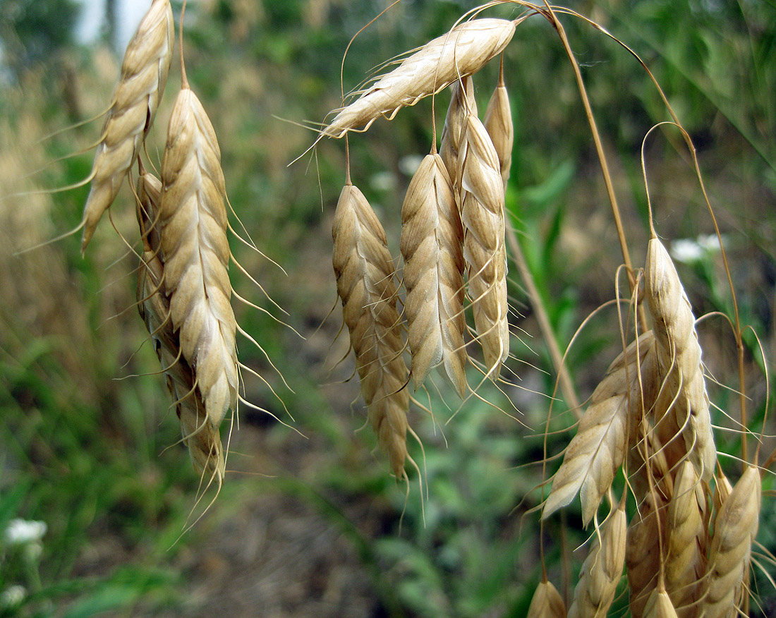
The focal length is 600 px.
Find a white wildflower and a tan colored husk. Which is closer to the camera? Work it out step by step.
White wildflower: at (695, 247), depth ≈ 9.7 cm
Tan colored husk: at (199, 253), depth ≈ 4.3 cm
Comparison: 4.3 < 9.7
Answer: tan colored husk
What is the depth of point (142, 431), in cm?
13.8
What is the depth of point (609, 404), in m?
0.046
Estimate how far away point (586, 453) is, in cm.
4.4
